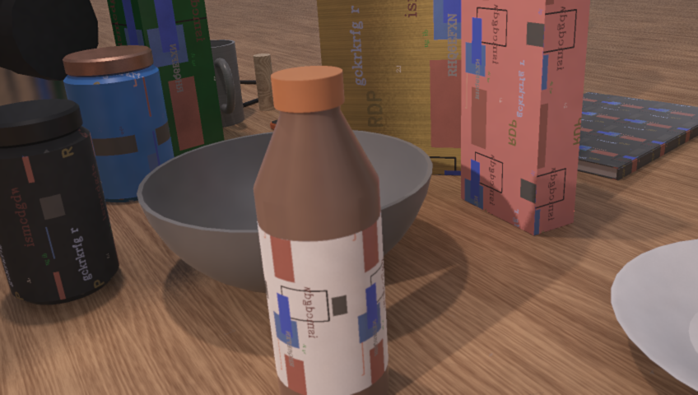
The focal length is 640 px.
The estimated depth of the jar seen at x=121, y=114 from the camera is 55 cm.
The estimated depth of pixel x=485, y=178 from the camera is 51 cm.
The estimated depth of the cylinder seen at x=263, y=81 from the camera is 85 cm.
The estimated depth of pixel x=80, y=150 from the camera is 40 cm.
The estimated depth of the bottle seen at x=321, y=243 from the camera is 27 cm.
